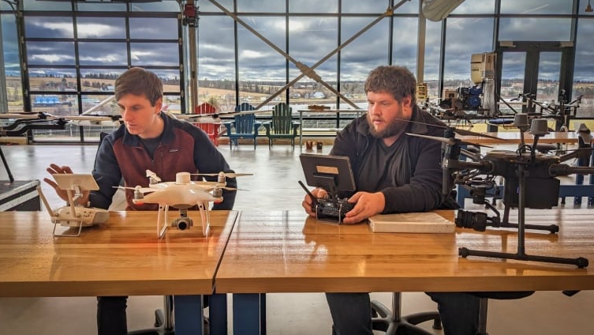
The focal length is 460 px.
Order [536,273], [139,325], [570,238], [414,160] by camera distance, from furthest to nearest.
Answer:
[139,325]
[414,160]
[570,238]
[536,273]

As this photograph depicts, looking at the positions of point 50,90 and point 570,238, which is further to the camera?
point 50,90

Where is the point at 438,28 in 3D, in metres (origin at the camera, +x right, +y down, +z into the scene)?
(3.22, -3.15, 10.52)

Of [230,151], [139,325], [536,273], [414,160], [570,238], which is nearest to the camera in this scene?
[536,273]

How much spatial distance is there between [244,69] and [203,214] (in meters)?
9.60

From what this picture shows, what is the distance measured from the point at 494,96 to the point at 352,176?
5.28 metres

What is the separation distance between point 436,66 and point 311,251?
10.1m

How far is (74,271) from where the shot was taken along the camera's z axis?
1243 mm

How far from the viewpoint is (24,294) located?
118 centimetres

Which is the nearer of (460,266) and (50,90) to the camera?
(460,266)

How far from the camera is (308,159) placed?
5.74 ft

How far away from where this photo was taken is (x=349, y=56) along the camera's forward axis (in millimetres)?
10738

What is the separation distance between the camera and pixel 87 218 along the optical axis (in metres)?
1.61

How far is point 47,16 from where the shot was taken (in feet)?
33.3

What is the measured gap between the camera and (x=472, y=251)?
1.37m

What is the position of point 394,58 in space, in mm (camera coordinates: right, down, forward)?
(2254, -2538, 10738)

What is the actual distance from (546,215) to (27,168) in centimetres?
734

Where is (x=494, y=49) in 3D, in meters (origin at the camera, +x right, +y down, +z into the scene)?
(4.42, -2.65, 10.35)

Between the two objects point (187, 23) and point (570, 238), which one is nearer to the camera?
point (570, 238)

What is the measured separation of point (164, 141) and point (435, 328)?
1.64m

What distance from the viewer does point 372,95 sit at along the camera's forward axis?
6.65 feet

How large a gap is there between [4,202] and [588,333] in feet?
11.7

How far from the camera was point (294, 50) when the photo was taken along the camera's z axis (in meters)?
10.7
